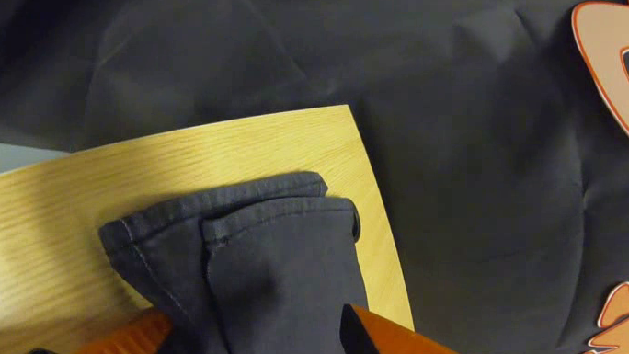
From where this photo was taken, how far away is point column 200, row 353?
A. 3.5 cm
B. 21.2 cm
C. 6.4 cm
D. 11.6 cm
D.
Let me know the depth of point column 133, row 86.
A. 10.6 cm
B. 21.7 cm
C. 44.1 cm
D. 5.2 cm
C.
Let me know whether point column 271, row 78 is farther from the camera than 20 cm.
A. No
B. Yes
B.
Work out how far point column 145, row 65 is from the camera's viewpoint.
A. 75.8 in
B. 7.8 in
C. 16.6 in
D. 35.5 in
C.
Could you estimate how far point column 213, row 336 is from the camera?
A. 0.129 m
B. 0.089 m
A.
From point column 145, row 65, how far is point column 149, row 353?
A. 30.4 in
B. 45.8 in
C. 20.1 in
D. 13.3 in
C.
